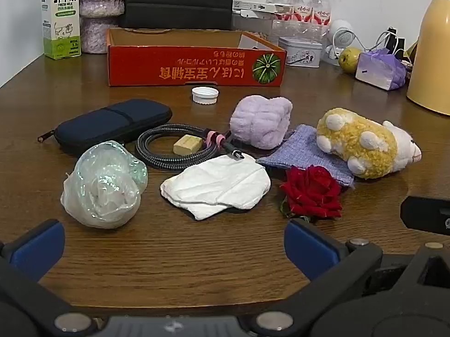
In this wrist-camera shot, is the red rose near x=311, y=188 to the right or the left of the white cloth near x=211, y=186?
right

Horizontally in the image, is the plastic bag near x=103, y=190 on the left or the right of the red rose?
left

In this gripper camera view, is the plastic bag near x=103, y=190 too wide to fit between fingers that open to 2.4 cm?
yes

